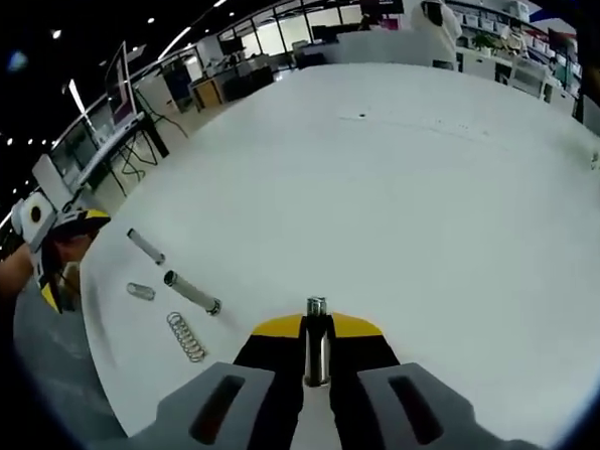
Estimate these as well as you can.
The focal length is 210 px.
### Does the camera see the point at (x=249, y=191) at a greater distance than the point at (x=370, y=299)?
yep

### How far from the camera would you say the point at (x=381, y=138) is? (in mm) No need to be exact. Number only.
270

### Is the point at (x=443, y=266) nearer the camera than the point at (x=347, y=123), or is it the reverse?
point at (x=443, y=266)

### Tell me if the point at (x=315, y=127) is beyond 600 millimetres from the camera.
nope

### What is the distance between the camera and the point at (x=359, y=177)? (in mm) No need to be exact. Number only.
226

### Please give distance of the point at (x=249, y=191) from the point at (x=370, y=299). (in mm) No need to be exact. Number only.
195

